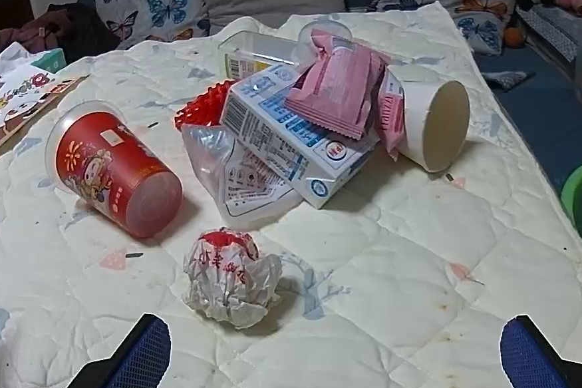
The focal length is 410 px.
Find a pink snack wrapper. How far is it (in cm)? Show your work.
Pixel: (333, 93)
Endpoints: (306, 71), (372, 98)
Apparent span = √((372 − 306)² + (98 − 71)²) = 71 px
True span ≈ 5.3 cm
Distance from the camera = focal length × true span ÷ apparent span = 410 × 5.3 ÷ 71 = 30.6 cm
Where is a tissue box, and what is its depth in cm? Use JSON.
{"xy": [304, 154], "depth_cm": 28.0}
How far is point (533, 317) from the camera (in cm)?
22.0
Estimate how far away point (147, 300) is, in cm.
24.7
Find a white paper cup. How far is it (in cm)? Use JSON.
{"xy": [437, 108], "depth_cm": 30.2}
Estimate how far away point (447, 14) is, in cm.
62.8
